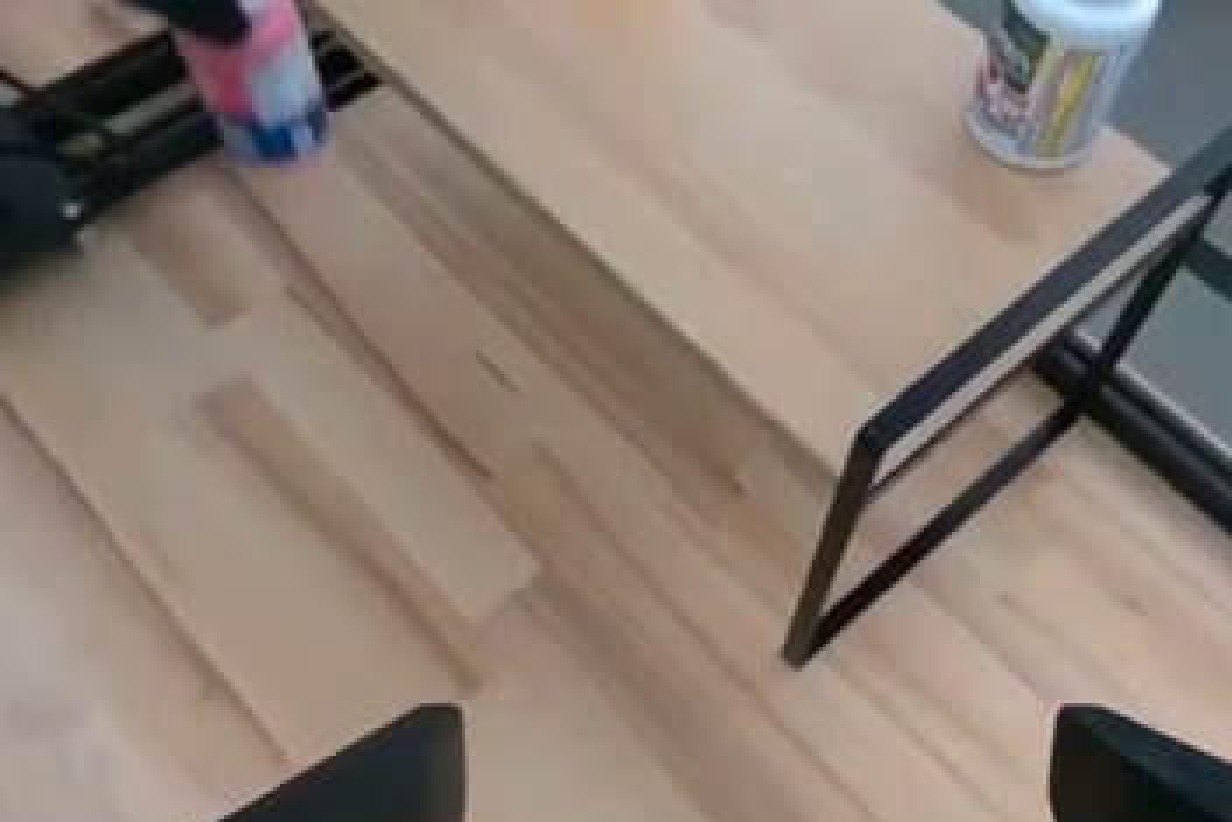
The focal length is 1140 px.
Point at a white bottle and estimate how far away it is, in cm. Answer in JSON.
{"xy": [1079, 8], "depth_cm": 37.6}
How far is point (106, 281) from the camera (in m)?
0.566
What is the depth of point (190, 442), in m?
0.529
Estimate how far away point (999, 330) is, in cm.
35.2
